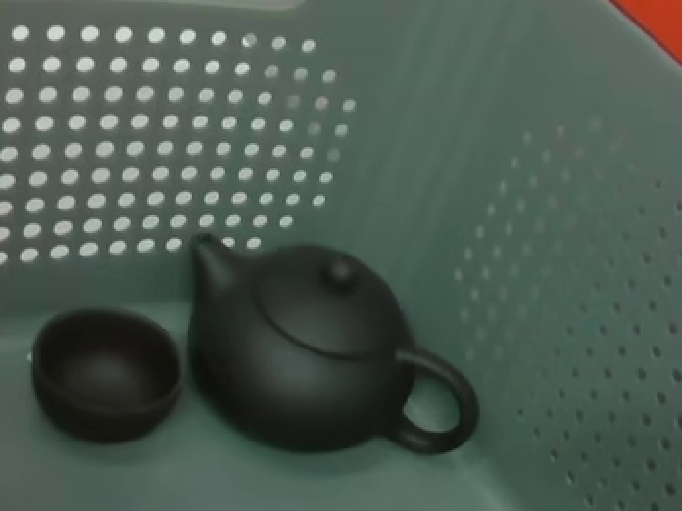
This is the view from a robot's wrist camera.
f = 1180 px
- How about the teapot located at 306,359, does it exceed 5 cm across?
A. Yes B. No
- A
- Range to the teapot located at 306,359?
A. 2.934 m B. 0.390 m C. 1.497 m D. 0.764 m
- B
